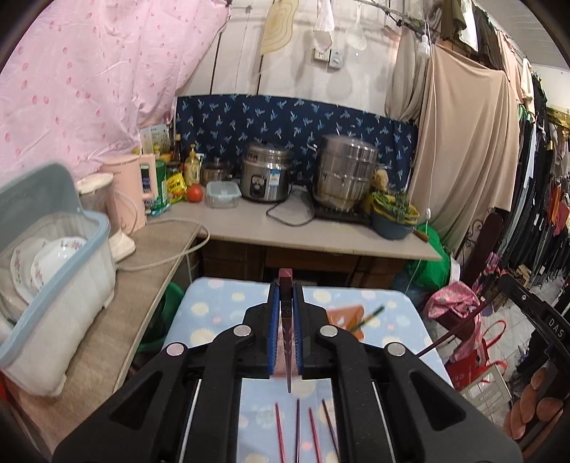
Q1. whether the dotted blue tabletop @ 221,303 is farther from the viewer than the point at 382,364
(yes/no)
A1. Yes.

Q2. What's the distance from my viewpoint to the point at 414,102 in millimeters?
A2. 973 mm from the camera.

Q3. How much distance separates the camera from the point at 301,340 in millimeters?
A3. I'd estimate 78 mm.

